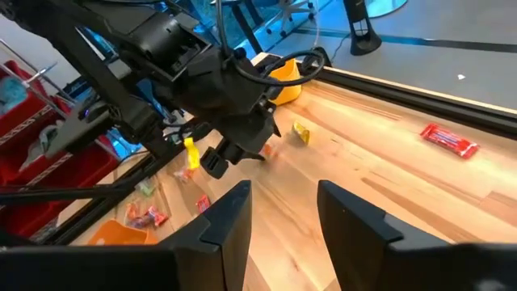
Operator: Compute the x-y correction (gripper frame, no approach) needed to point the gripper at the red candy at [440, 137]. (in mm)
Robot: right by 215 millimetres, down by 51 millimetres
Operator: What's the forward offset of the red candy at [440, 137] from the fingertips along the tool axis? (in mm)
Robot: 223 millimetres
